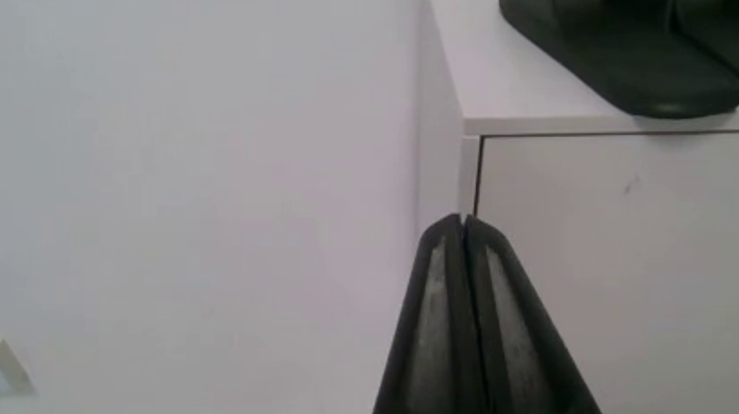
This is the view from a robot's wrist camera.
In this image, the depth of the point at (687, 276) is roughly 320 mm.
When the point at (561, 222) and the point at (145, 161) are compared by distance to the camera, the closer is the point at (561, 222).
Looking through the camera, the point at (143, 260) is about 621 mm away.
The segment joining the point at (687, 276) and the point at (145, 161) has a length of 461 mm.
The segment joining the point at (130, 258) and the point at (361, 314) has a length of 249 mm.
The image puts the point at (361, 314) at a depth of 666 mm.
